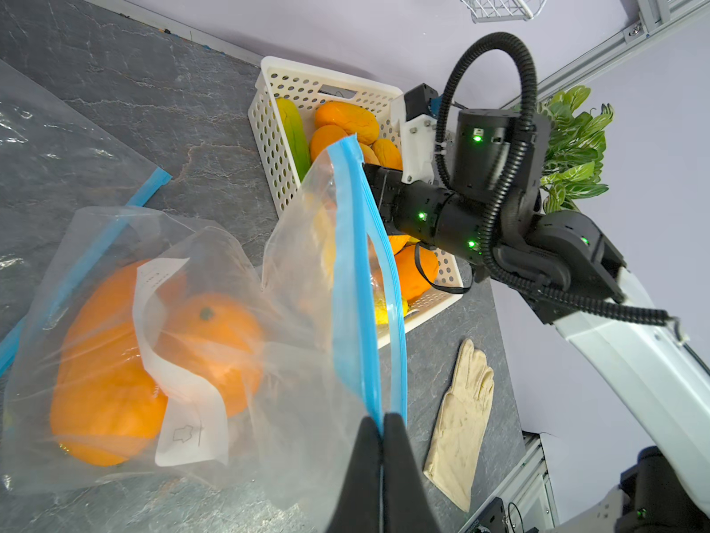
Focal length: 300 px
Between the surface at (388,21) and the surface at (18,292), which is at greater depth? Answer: The surface at (388,21).
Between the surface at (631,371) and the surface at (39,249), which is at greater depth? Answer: The surface at (39,249).
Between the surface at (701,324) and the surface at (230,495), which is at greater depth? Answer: The surface at (701,324).
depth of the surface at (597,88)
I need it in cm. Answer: 57.7 cm.
